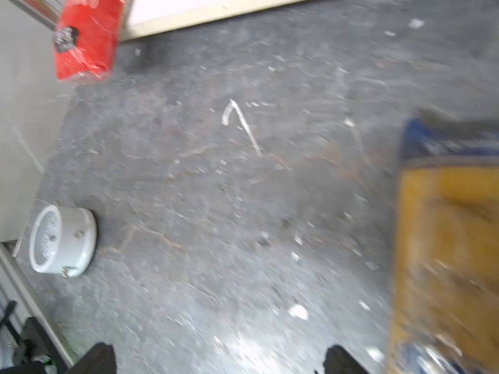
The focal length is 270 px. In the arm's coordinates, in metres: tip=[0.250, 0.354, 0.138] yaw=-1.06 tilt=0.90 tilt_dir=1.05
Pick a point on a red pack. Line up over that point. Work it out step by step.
Red pack: pixel (89, 18)
Where the gripper would land: (309, 316)
Offset right in the image: about -0.167 m
Offset up in the image: about 0.266 m
Image right, in the arm's axes = (cos(yaw), sin(yaw)) = (cos(-1.06), sin(-1.06)) = (0.489, -0.872)
Image up, in the arm's axes = (-sin(yaw), cos(yaw)) = (0.872, 0.489)
Move = offset right * image right + offset up * image up = -0.167 * (0.489, -0.872) + 0.266 * (0.872, 0.489) = (0.150, 0.276) m
Target = tip + move = (0.250, 0.354) + (0.150, 0.276) = (0.400, 0.630) m
Distance to move = sqrt(0.150^2 + 0.276^2) = 0.314 m
Already lined up (within 0.02 m)? 0.314 >= 0.02, so no
